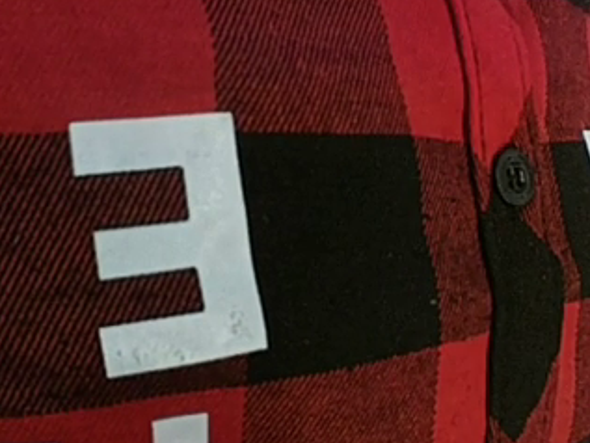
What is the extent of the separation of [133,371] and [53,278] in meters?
0.02

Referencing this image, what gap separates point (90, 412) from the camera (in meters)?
0.08

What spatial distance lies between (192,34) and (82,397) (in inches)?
2.20

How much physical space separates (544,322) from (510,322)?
0.040ft

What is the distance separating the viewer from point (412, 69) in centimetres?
11.5

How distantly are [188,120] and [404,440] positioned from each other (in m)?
0.07

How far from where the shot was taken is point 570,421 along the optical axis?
14.0 cm

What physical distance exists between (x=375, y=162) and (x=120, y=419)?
0.194 feet

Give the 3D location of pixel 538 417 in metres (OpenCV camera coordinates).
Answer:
(0.055, 0.044, 0.130)

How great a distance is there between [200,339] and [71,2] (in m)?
0.05

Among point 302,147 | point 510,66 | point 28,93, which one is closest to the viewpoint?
point 28,93

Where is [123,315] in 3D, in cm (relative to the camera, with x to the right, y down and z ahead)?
(-2.3, 1.3, 8.4)

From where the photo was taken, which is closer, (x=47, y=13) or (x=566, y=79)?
(x=47, y=13)

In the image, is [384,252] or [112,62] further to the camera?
[384,252]

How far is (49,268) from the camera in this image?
0.259 feet

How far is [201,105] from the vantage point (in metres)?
0.09

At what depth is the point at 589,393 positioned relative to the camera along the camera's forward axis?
0.14 m

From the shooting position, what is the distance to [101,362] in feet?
0.27

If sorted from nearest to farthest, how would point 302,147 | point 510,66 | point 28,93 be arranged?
point 28,93 < point 302,147 < point 510,66

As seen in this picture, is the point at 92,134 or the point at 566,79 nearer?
the point at 92,134

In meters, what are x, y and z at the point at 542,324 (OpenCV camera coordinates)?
(0.054, 0.022, 0.129)

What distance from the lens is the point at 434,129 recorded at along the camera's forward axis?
0.382 feet

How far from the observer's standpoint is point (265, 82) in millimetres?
98
